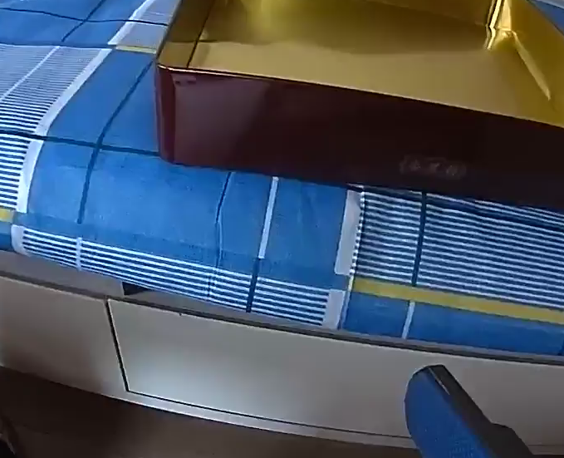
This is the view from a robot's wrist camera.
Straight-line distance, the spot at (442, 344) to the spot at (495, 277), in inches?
1.8

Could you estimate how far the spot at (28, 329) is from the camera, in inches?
16.2

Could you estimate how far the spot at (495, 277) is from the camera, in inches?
9.8

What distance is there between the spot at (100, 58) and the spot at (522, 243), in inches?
11.6

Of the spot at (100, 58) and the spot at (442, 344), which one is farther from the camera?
spot at (100, 58)

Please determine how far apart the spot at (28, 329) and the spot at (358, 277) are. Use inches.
12.4

